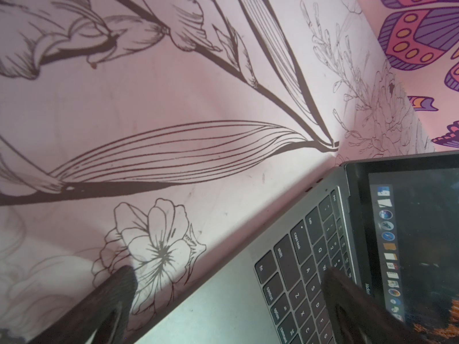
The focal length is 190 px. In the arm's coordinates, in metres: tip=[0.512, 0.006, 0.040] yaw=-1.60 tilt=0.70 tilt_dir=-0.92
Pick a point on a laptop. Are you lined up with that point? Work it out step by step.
Laptop: at (406, 221)
Where the gripper would land if lowered vertically: (206, 255)
Offset right in the image: about 0.165 m
Offset up in the image: about 0.004 m
Image right, in the arm's axes = (cos(yaw), sin(yaw)) = (cos(-1.60), sin(-1.60)) = (-0.029, -1.000)
Image up, in the arm's axes = (-sin(yaw), cos(yaw)) = (1.000, -0.029)
Move = offset right * image right + offset up * image up = 0.165 * (-0.029, -1.000) + 0.004 * (1.000, -0.029) = (-0.001, -0.165) m
Goal = tip + move = (0.512, 0.006) + (-0.001, -0.165) = (0.511, -0.159) m
Length of the move = sqrt((-0.001)^2 + (-0.165)^2) = 0.165 m
Lined up (within 0.02 m)? 0.165 >= 0.02, so no
